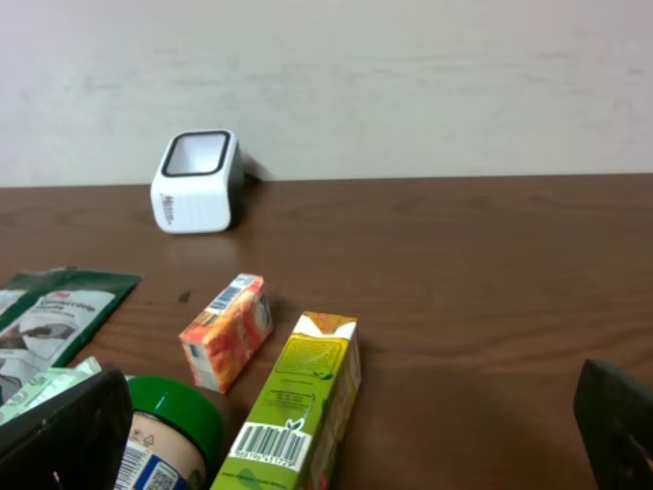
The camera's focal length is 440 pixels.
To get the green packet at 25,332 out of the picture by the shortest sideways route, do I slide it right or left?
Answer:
Left.
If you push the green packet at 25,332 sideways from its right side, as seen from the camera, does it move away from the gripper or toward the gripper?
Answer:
Away from the gripper.
